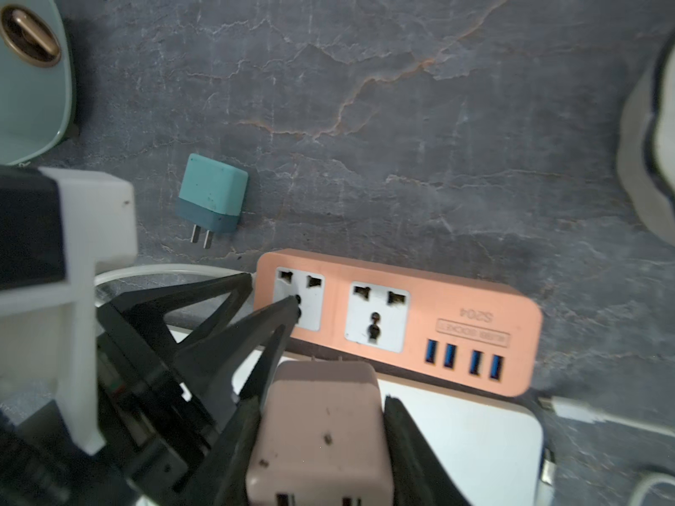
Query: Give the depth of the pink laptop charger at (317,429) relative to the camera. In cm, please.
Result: 8.4 centimeters
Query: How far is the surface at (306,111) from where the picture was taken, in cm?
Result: 19.9 centimeters
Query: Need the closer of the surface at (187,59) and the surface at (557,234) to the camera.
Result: the surface at (557,234)
